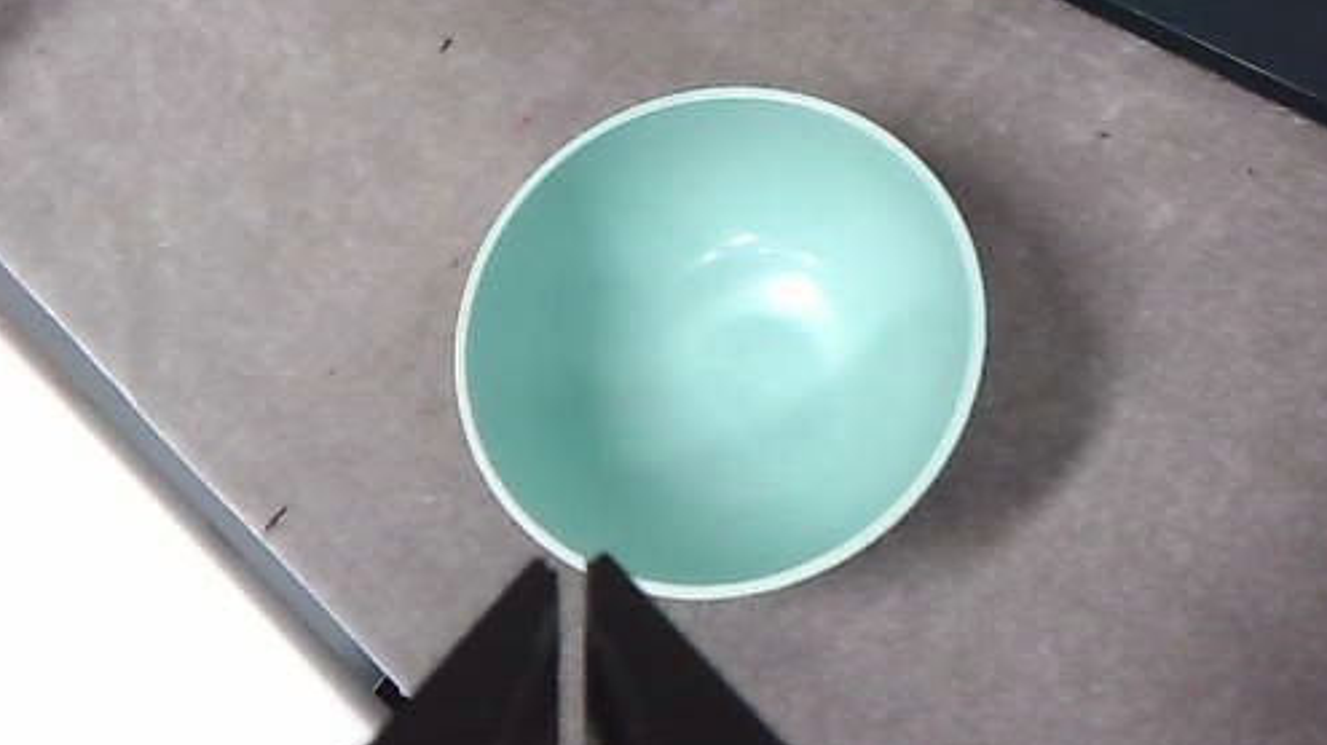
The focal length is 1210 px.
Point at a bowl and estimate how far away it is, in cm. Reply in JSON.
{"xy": [725, 341], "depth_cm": 32.4}
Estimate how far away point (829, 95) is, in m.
0.340
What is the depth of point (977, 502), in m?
0.292
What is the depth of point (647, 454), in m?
0.312
